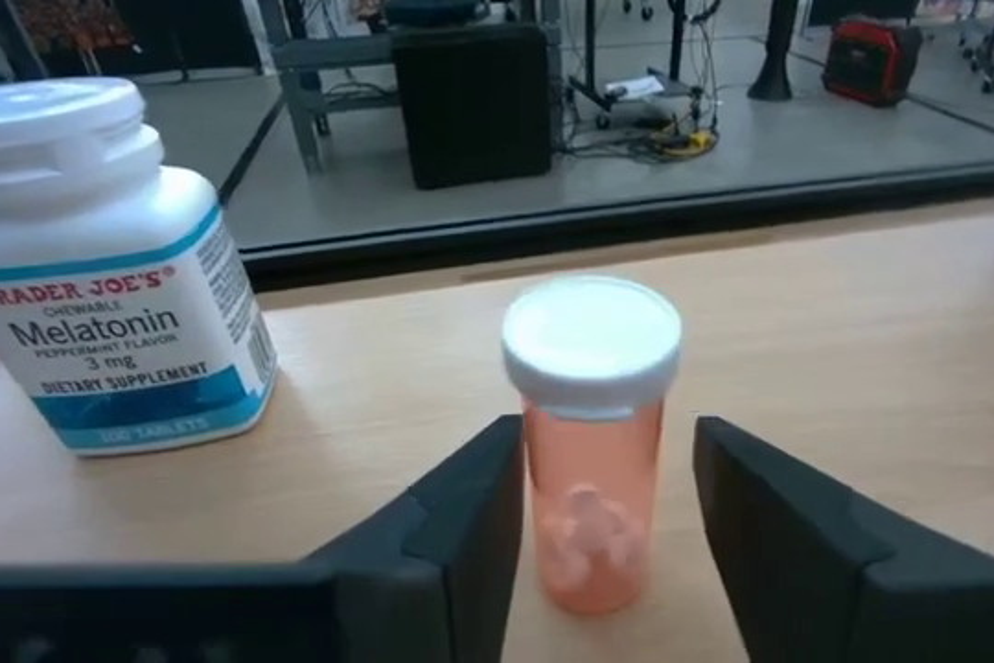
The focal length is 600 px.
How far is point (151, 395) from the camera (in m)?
0.144
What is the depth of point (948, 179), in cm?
35.6
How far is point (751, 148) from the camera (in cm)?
287.1
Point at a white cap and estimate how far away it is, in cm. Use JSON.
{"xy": [593, 343], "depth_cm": 7.9}
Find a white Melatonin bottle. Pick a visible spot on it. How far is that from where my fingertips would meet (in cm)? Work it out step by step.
Where the fingertips would meet: at (612, 441), depth: about 11.0 cm
White Melatonin bottle: at (113, 277), depth: about 12.6 cm
Ahead = object depth - fingertip depth = 12.6 - 11.0 = 1.6 cm
Right of the fingertips: about -10.5 cm
Down from the fingertips: about -3.2 cm
Straight-line distance = sqrt(ahead^2 + right^2 + down^2) = sqrt(1.6^2 + (-10.5)^2 + (-3.2)^2) = 11.1 cm
